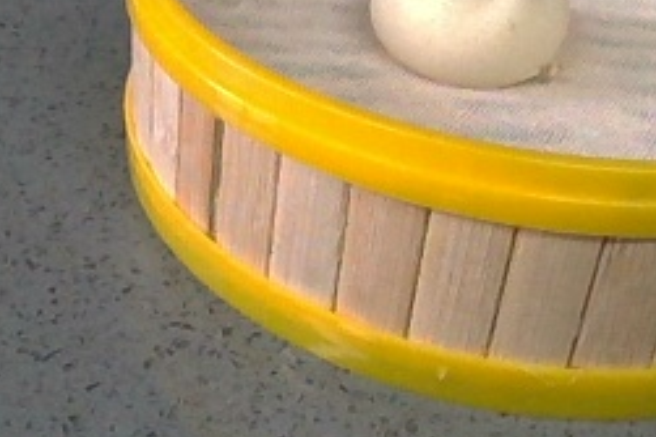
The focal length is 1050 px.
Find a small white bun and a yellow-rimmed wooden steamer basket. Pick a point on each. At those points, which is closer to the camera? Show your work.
Small white bun: at (469, 6), depth ≈ 28.9 cm
Yellow-rimmed wooden steamer basket: at (531, 281), depth ≈ 21.4 cm
Compare the depths: 21.4 < 28.9
Closer to the camera: yellow-rimmed wooden steamer basket
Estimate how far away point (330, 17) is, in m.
0.331
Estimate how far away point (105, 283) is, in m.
0.264
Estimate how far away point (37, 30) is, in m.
0.377
